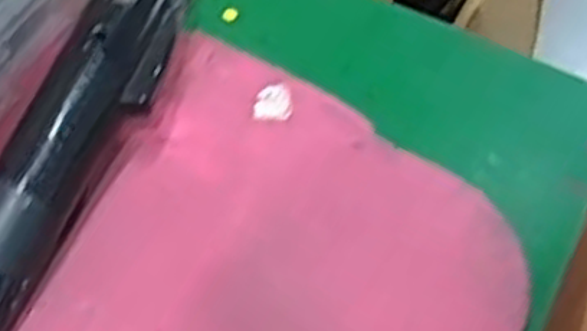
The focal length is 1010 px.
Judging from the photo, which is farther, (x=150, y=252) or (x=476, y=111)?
(x=476, y=111)

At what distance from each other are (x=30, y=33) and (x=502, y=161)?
0.218 metres

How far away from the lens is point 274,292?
1.302 feet

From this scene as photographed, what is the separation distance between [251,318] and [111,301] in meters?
0.053

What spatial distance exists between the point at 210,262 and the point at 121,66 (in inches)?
3.41

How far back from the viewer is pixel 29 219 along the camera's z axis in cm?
36.9

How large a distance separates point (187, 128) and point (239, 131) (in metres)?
0.023

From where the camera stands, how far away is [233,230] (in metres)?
0.412

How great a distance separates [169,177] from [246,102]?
0.185 ft

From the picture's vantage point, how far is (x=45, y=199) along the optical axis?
0.375m

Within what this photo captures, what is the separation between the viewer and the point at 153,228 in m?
0.406

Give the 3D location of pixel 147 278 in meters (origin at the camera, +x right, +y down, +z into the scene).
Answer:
(-0.057, 0.044, 0.390)

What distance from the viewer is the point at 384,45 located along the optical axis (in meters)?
0.506

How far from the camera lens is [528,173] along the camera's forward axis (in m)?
0.463

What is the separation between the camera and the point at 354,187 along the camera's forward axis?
0.437 metres

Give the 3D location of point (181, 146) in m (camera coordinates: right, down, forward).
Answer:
(-0.049, -0.008, 0.436)

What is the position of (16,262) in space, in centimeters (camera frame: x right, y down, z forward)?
(-10.1, 3.5, 36.1)

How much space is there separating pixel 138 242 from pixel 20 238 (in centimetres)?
5.2

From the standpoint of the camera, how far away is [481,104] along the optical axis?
482mm

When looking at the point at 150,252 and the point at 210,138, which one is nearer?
the point at 150,252
